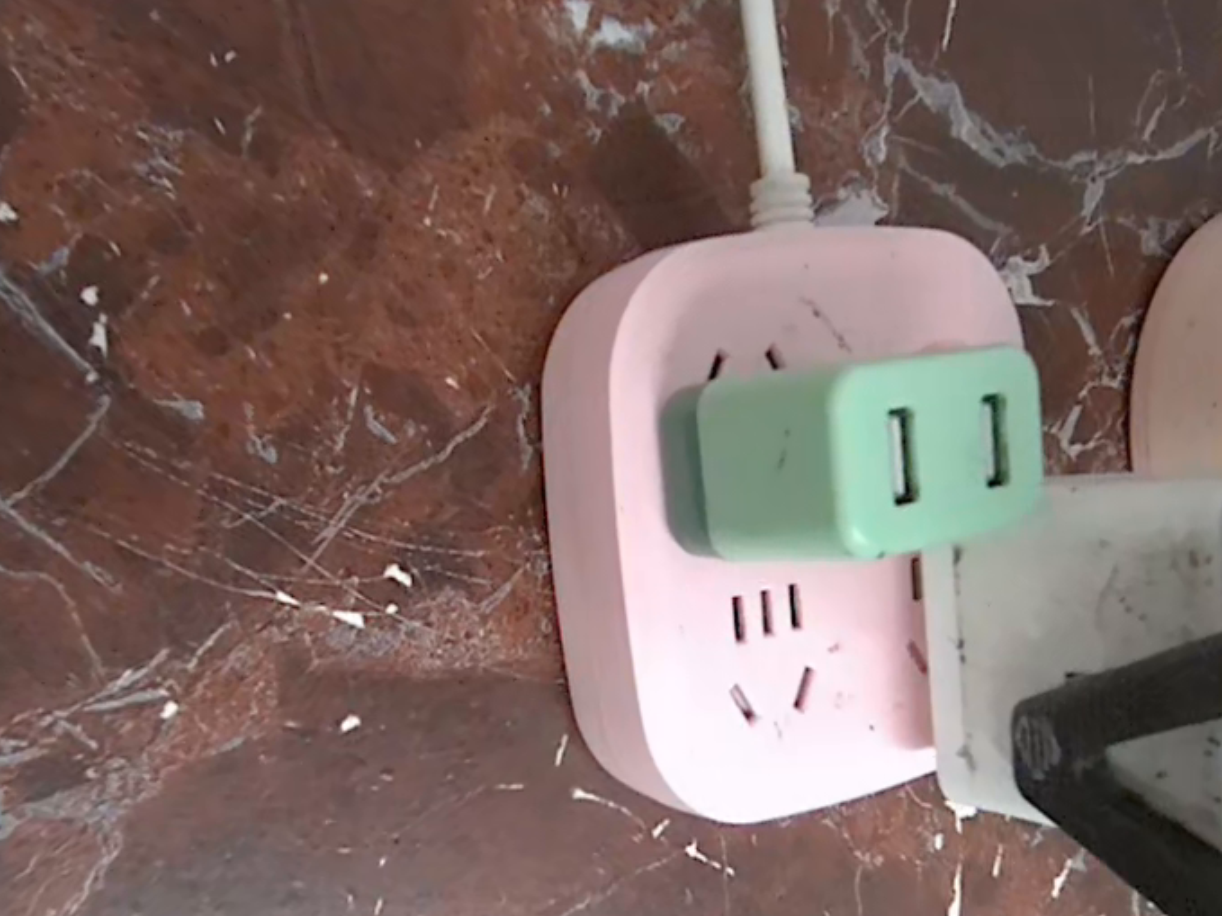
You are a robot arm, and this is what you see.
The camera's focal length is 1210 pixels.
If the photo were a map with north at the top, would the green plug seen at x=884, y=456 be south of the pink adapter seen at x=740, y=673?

no

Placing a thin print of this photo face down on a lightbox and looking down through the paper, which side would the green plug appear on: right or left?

left

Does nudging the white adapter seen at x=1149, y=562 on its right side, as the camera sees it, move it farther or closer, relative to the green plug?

closer

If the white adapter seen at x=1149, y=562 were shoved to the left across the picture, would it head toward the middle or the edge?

the middle

